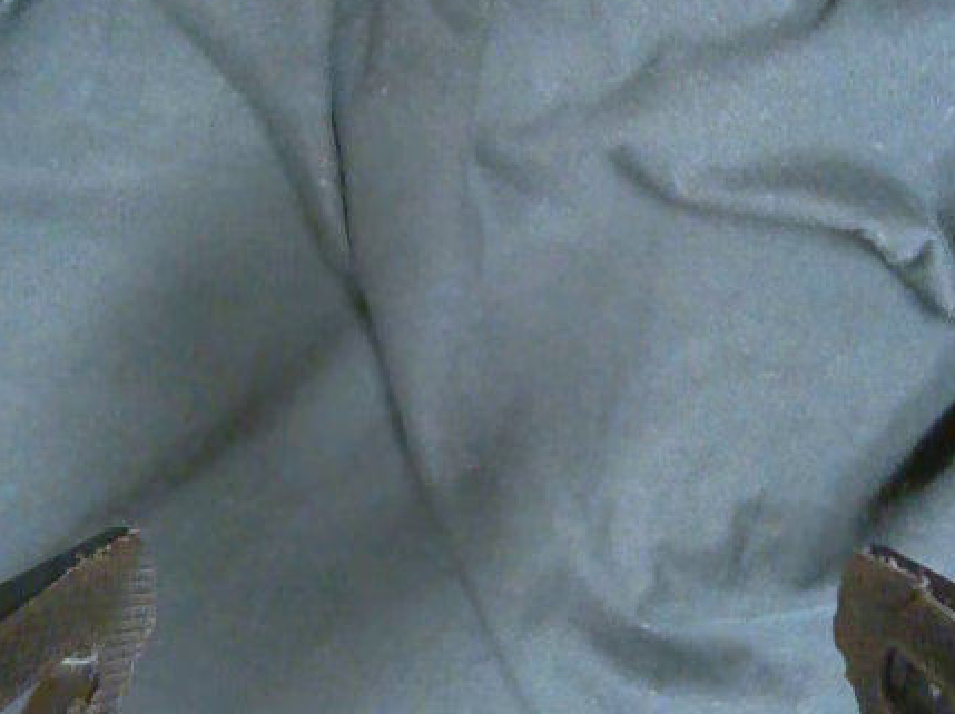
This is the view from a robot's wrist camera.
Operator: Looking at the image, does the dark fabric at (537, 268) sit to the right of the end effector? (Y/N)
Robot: Y
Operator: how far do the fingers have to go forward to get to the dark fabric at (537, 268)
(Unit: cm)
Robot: The dark fabric at (537, 268) is 15 centimeters ahead.
